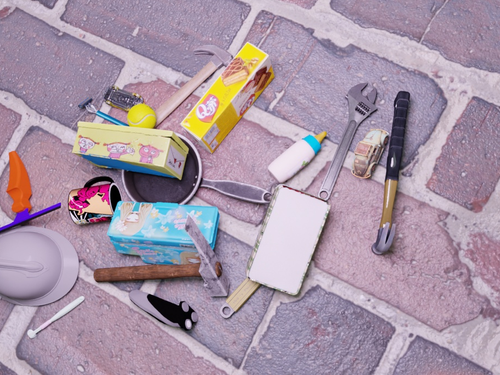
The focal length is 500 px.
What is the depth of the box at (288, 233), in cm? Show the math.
Endpoints: (305, 192), (269, 287)
Actual span ~ 20.5 cm
Span in pixels = sqrt((305 - 269)**2 + (287 - 192)**2) = 102 px
Depth = focal length * actual span / span in pixels = 500 * 20.5 / 102 = 100.5 cm
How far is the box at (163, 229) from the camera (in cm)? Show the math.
Endpoints: (107, 230), (216, 239)
Actual span ~ 23.7 cm
Span in pixels = sqrt((216 - 107)**2 + (239 - 230)**2) = 109 px
Depth = focal length * actual span / span in pixels = 500 * 23.7 / 109 = 108.7 cm
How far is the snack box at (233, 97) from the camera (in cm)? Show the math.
Endpoints: (266, 52), (195, 139)
Actual span ~ 24.4 cm
Span in pixels = sqrt((266 - 195)**2 + (139 - 52)**2) = 112 px
Depth = focal length * actual span / span in pixels = 500 * 24.4 / 112 = 108.9 cm
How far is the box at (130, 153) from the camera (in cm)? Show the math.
Endpoints: (74, 139), (186, 158)
Actual span ~ 24.4 cm
Span in pixels = sqrt((186 - 74)**2 + (158 - 139)**2) = 114 px
Depth = focal length * actual span / span in pixels = 500 * 24.4 / 114 = 107.0 cm
